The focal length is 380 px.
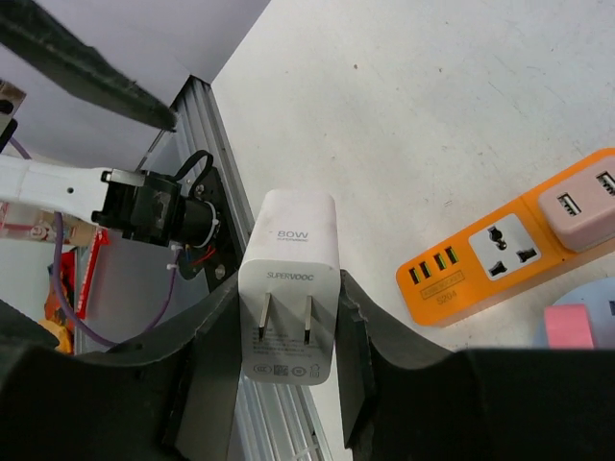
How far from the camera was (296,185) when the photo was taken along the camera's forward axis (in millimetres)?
437

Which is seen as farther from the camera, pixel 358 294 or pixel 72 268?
pixel 72 268

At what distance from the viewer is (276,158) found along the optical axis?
474mm

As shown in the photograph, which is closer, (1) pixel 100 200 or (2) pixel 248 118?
(1) pixel 100 200

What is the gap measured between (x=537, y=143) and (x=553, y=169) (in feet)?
0.077

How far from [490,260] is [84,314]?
0.847 m

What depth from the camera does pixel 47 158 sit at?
683 millimetres

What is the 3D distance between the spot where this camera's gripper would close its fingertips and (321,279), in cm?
3.6

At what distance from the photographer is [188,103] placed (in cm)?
69.1

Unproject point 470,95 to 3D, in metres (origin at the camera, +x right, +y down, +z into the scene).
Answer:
(0.135, -0.117, 0.311)

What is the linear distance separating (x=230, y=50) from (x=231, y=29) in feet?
0.121

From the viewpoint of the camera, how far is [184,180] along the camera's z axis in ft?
2.042

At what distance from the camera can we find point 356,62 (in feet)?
1.349

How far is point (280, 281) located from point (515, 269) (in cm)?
18.1

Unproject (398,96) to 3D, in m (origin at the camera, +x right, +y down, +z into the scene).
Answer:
(0.088, -0.135, 0.363)

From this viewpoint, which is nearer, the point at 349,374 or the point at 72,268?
the point at 349,374

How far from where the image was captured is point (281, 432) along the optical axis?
0.376 metres

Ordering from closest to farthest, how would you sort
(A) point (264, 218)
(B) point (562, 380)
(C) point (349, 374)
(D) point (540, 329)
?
1. (B) point (562, 380)
2. (C) point (349, 374)
3. (A) point (264, 218)
4. (D) point (540, 329)

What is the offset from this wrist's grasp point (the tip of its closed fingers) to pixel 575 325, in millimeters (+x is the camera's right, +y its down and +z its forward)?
(123, 22, 13)

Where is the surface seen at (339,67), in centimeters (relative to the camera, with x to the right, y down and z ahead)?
(3.6, -19.3, 42.9)

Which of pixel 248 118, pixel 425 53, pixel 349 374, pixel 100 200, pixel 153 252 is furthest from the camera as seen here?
pixel 153 252

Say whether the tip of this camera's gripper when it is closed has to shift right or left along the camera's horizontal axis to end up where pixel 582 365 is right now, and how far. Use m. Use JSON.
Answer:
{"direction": "right", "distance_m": 0.031}

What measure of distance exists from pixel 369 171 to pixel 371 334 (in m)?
0.300

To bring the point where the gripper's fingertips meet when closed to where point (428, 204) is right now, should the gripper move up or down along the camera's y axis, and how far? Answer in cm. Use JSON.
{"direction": "up", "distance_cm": 4.4}

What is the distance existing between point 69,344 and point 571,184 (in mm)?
1284

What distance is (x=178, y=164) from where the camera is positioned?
2.178 ft

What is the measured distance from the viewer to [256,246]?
0.391ft
